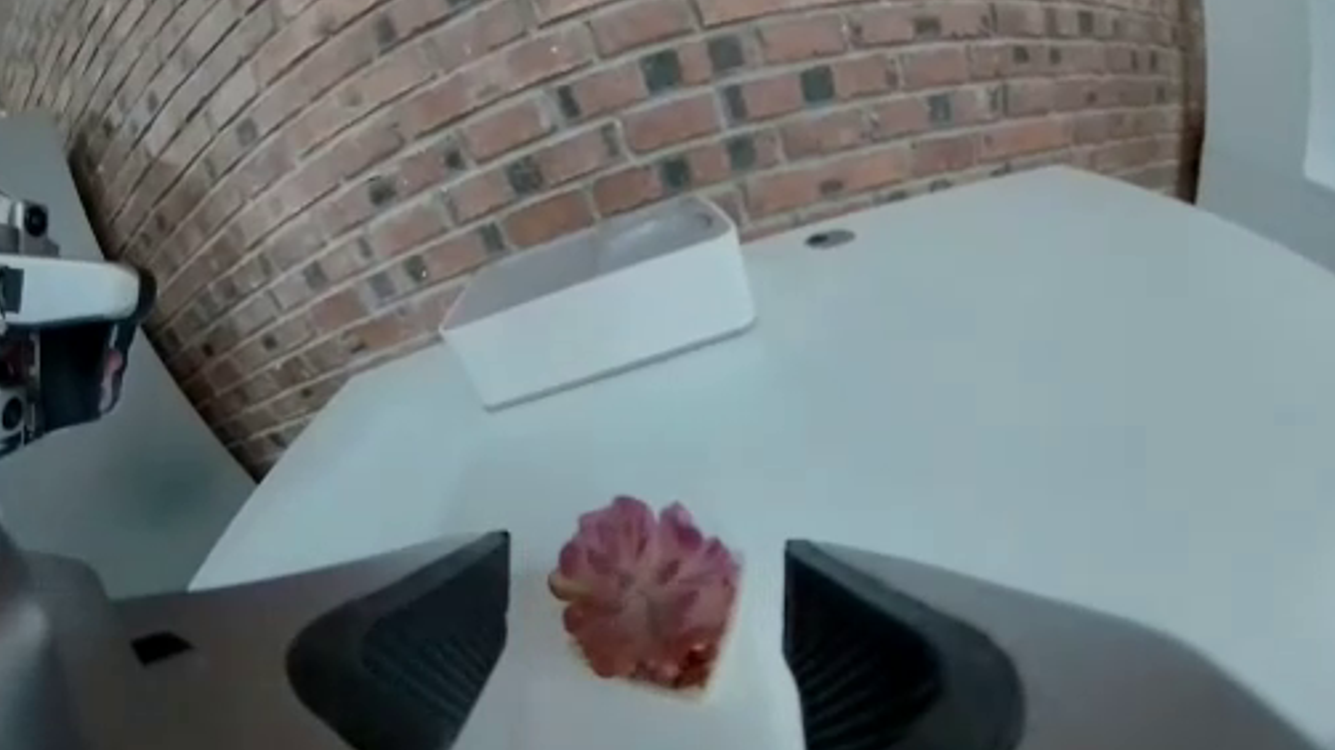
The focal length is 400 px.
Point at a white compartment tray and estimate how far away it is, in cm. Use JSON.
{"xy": [597, 307], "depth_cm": 30.4}
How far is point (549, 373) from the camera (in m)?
0.329
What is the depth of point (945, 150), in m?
0.453
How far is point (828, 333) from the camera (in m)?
0.300
